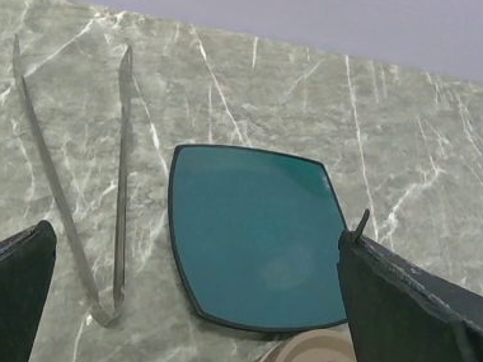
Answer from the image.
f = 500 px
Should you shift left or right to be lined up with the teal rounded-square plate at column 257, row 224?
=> Right
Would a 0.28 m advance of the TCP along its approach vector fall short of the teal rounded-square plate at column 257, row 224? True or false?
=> False
